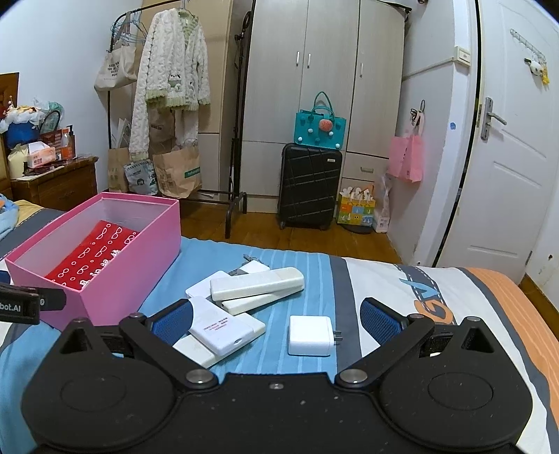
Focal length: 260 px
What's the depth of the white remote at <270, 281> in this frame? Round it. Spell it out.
Thirty-eight centimetres
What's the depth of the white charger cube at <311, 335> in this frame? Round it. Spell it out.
Twenty-nine centimetres
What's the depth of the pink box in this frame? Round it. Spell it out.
Twenty-eight centimetres
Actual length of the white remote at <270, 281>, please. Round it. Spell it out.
Fourteen centimetres
